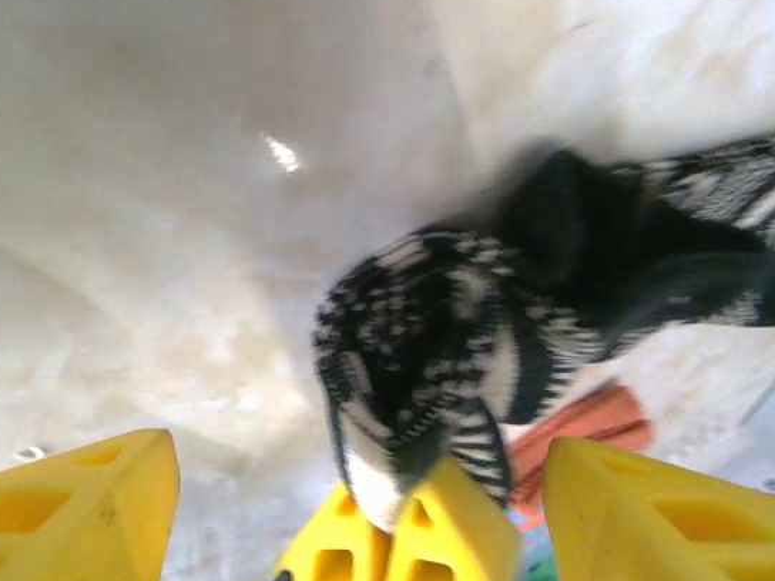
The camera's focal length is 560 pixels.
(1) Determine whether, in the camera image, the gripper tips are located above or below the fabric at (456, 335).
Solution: below
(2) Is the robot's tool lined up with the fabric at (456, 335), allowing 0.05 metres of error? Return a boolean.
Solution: true
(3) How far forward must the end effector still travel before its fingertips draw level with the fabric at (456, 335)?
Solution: 0.9 inches
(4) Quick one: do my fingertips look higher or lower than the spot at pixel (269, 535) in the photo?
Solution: higher
